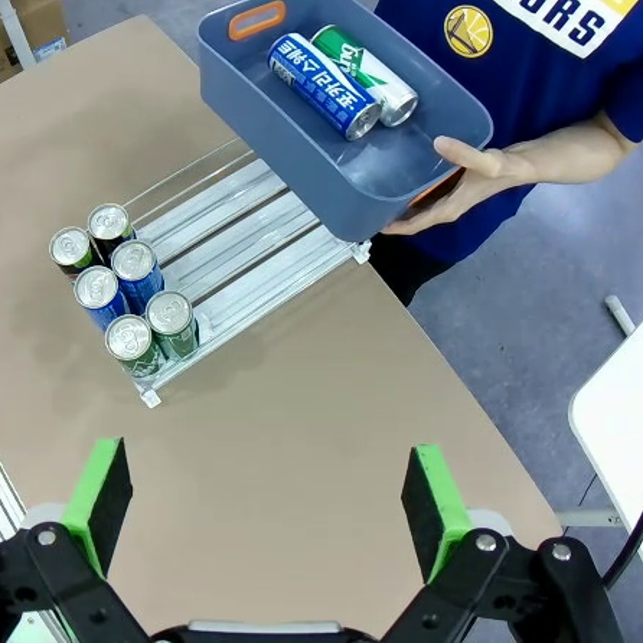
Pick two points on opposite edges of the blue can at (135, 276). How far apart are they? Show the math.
Physical span ≈ 4.8 cm
Endpoints: (120, 283), (159, 268)
Span in the image = sqrt((159 - 120)^2 + (283 - 268)^2) = 42 px
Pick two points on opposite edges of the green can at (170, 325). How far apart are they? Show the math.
Physical span ≈ 4.6 cm
Endpoints: (155, 333), (193, 315)
Span in the image = sqrt((193 - 155)^2 + (333 - 315)^2) = 42 px
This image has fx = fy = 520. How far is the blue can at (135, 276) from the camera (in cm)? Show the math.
Depth = focal length * physical span / span in the image = 520 * 4.8 / 42 = 59.4 cm
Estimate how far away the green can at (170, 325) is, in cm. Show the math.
Depth = focal length * physical span / span in the image = 520 * 4.6 / 42 = 57.0 cm
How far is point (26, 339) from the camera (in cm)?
69.5
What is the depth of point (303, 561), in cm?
61.2
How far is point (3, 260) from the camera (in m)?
0.733
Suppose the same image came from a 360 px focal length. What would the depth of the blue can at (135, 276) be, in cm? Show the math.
Depth = focal length * physical span / span in the image = 360 * 4.8 / 42 = 41.1 cm
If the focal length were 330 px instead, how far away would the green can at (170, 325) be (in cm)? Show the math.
Depth = focal length * physical span / span in the image = 330 * 4.6 / 42 = 36.1 cm
